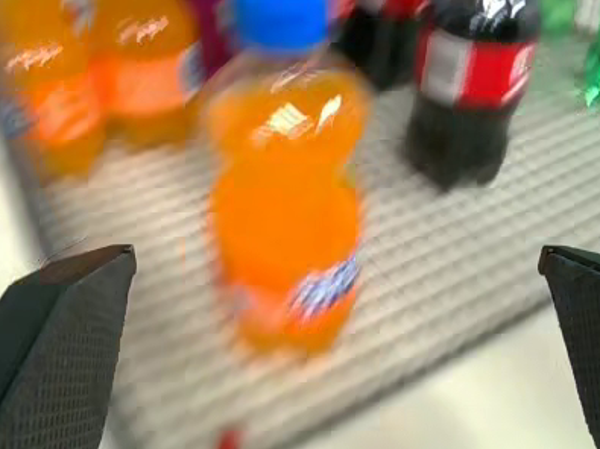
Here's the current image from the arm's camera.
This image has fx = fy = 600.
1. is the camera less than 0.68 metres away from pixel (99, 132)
yes
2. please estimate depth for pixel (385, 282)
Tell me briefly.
Close to 0.312 metres.
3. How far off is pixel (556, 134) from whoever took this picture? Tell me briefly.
The camera is 0.413 metres from pixel (556, 134).
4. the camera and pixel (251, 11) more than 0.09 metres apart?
yes
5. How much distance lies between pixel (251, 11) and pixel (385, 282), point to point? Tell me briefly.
approx 0.176 metres
